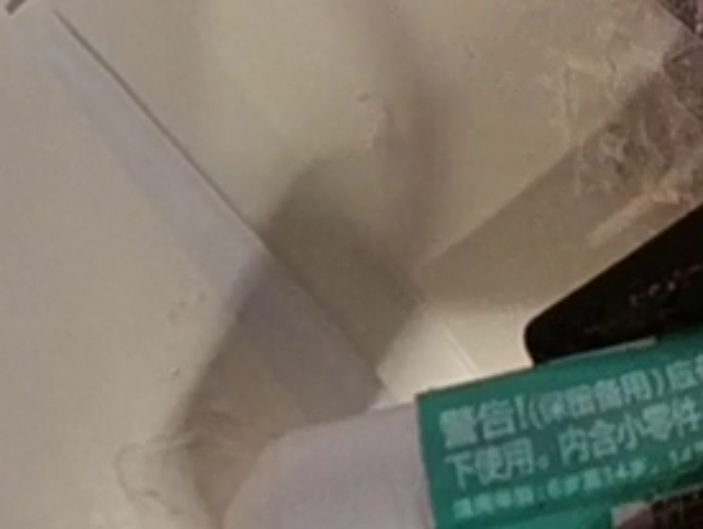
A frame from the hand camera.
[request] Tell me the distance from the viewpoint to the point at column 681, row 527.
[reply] Its depth is about 0.078 m.
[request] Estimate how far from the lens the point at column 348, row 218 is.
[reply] Roughly 0.121 m.
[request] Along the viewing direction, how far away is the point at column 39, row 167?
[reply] Estimated at 0.092 m.
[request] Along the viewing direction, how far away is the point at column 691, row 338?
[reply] The point at column 691, row 338 sits about 0.086 m away.
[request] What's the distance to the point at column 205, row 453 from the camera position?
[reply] The depth is 0.103 m.
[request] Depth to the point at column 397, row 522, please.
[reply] Somewhere near 0.085 m.
